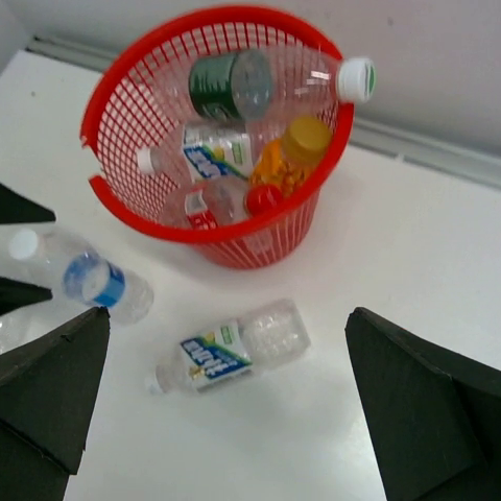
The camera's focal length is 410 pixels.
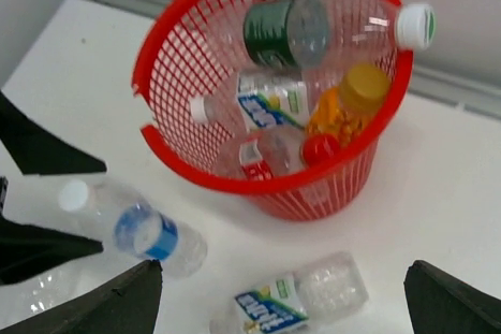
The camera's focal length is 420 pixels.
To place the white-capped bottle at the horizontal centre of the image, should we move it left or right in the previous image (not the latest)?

right

